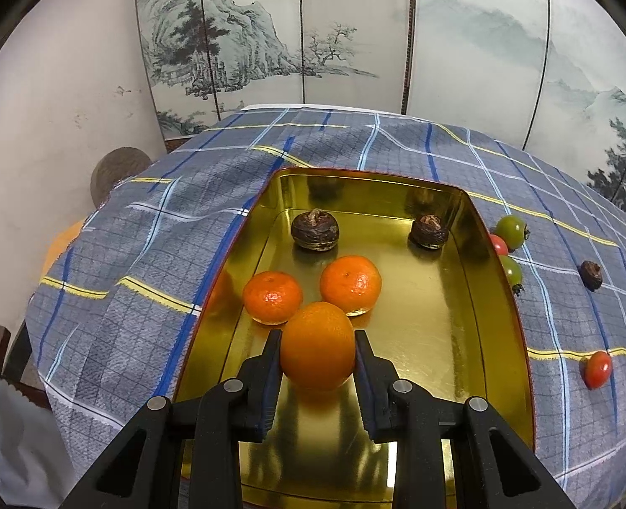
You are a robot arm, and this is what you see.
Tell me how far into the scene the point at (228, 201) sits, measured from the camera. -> 27.1 centimeters
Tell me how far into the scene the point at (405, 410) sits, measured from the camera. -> 6.3 centimeters
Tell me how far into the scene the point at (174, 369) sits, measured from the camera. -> 14.5 centimeters
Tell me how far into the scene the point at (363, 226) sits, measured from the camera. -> 23.7 centimeters
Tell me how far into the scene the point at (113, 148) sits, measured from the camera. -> 107.7 centimeters
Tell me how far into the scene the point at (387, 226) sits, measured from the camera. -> 23.6 centimeters
